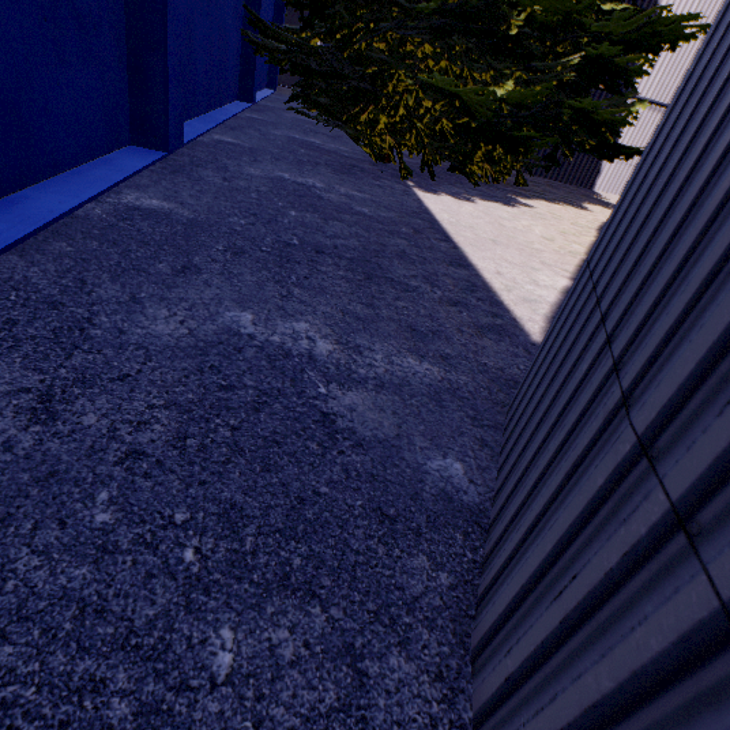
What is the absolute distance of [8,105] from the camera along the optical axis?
3.34m

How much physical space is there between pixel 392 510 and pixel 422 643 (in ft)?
1.70

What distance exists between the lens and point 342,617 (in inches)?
57.6

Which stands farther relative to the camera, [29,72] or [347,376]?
[29,72]

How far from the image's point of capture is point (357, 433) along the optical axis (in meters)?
2.22

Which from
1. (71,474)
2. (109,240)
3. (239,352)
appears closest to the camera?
(71,474)

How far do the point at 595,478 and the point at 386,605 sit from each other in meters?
0.87

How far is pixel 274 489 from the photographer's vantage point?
181 cm

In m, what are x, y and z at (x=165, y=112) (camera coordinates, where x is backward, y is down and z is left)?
(-5.75, -3.46, 2.73)

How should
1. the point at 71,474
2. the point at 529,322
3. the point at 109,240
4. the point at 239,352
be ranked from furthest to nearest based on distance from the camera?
the point at 529,322 > the point at 109,240 > the point at 239,352 > the point at 71,474

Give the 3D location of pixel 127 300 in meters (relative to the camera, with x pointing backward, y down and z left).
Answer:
(-2.72, -0.42, 1.53)

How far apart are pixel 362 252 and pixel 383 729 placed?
3955 millimetres

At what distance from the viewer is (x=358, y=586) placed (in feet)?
5.14

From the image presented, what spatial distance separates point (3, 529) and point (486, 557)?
1731 mm

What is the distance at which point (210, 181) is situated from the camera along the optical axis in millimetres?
5451

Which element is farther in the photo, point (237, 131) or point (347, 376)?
point (237, 131)

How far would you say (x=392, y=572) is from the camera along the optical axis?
164 cm

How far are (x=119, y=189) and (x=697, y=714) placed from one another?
212 inches

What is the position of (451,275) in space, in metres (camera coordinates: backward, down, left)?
(-4.57, -0.93, -0.89)

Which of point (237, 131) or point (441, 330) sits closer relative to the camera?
point (441, 330)

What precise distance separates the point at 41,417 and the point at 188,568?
3.23 feet

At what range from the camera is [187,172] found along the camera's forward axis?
18.3ft

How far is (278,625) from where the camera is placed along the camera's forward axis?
4.56 feet
